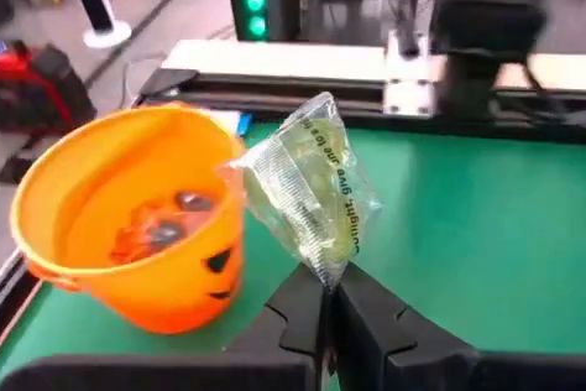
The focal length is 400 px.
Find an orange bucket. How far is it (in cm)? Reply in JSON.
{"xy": [123, 228], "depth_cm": 31.3}
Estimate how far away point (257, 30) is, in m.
1.924
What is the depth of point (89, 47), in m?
2.480
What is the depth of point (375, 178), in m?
0.389
